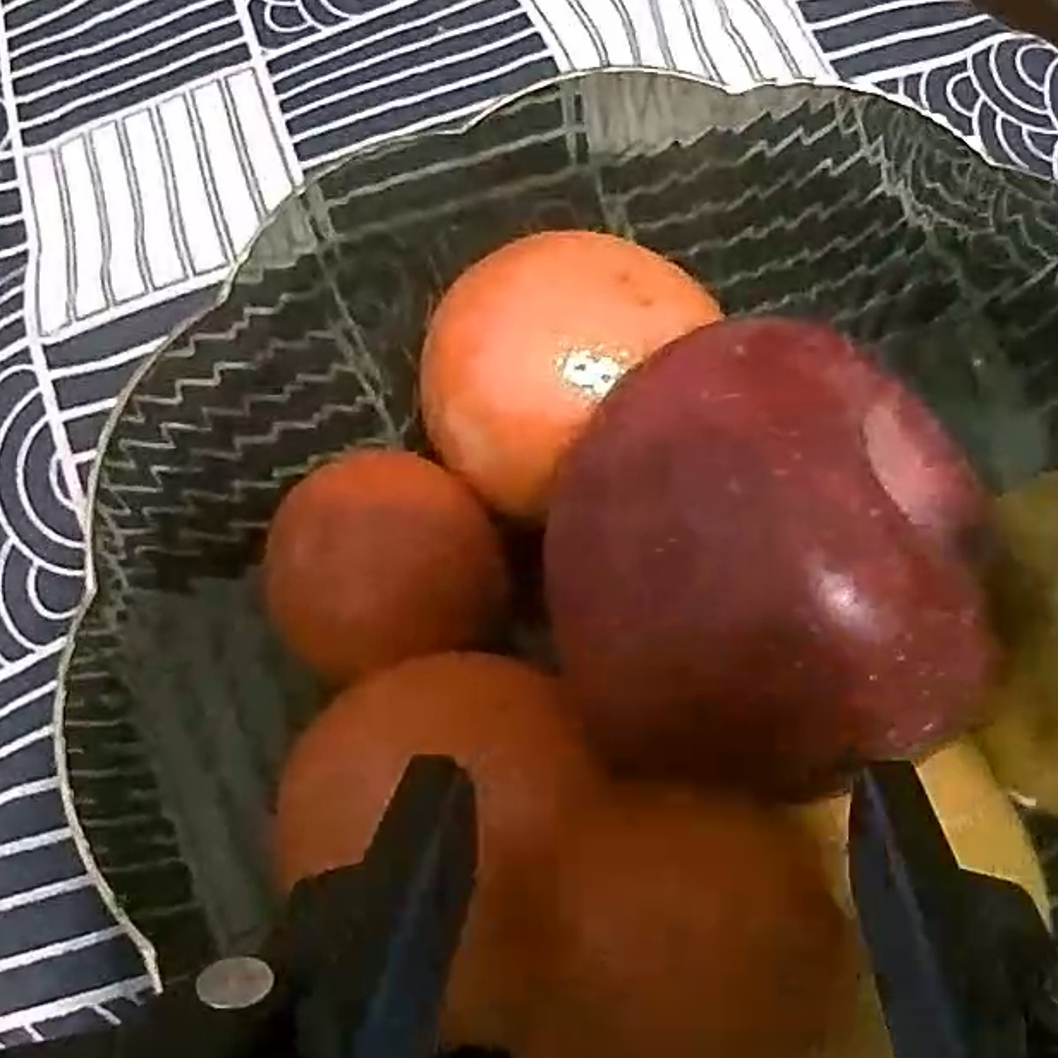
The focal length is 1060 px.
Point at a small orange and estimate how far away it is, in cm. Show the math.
Location: (536, 334)
Edge pixels: (443, 459), (634, 245)
Apparent size = sqrt((634 - 443)^2 + (459 - 245)^2) = 287 px
Actual size ≈ 5.5 cm
Distance = focal length * actual size / apparent size = 1060 * 5.5 / 287 = 20.3 cm
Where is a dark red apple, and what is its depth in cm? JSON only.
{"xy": [765, 535], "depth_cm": 12.6}
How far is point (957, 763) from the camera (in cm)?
16.0
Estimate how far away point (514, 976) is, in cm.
13.1
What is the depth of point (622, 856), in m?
0.13
